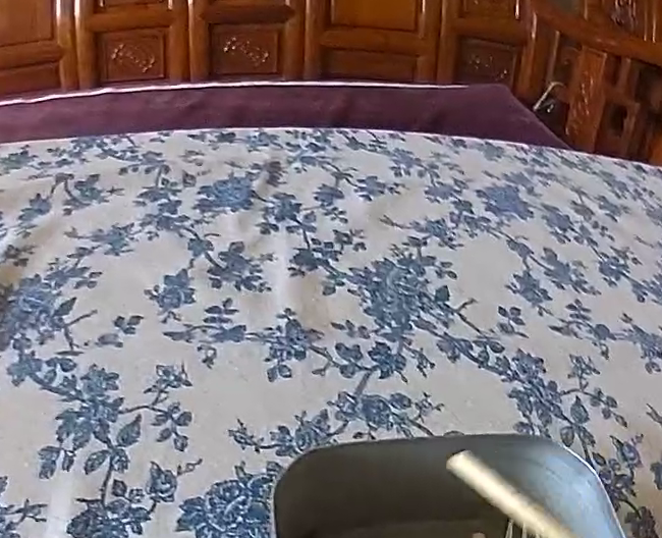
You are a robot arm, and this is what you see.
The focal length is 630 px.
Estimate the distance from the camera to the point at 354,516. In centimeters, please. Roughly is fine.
23 centimetres
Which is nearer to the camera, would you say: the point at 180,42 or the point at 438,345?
The point at 438,345
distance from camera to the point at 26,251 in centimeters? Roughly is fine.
41 centimetres
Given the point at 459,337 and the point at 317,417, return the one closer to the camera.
The point at 317,417
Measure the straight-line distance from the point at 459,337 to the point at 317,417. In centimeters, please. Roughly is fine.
10 centimetres
